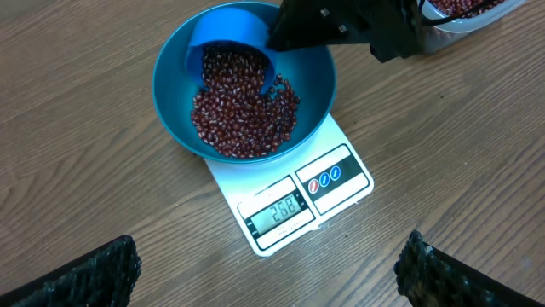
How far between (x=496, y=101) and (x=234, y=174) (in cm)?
34.6

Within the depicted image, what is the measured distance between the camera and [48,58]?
38.1cm

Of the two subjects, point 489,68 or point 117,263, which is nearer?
point 117,263

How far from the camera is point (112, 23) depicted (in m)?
0.398

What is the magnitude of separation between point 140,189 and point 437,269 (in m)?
0.318

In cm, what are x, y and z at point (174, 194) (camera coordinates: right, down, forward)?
(-11.5, 4.7, 32.1)

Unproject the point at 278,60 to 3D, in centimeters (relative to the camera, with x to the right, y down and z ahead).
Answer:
(0.5, -10.7, 31.9)

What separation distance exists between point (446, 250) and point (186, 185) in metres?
0.301

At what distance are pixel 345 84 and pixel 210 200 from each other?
22.5 cm

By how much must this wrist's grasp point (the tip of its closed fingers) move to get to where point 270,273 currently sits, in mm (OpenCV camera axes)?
(-2, 94, 200)

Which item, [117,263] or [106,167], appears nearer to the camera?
[117,263]

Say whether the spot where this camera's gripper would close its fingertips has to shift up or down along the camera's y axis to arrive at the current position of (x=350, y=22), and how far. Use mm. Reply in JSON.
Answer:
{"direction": "up", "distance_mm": 122}

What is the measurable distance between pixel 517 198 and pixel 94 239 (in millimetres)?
484

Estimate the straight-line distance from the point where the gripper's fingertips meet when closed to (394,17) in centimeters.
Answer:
13.6

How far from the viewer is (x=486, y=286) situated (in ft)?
0.206

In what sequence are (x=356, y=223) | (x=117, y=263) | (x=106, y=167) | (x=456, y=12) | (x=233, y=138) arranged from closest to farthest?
(x=117, y=263), (x=233, y=138), (x=356, y=223), (x=106, y=167), (x=456, y=12)

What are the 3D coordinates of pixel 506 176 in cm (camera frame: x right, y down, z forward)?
(27.6, 2.6, 32.5)

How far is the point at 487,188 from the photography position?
1.051 ft

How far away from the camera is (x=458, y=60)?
372mm

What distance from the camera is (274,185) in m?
0.304

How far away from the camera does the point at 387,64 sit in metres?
0.372

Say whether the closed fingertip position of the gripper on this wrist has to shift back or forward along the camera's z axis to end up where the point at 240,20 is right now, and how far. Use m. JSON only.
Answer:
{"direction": "forward", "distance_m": 0.140}

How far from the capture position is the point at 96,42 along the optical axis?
388mm

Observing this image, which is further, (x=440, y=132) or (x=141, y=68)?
(x=141, y=68)

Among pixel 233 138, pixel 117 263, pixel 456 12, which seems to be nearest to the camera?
pixel 117 263

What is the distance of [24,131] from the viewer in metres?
0.347

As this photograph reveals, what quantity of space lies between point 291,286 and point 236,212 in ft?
0.317
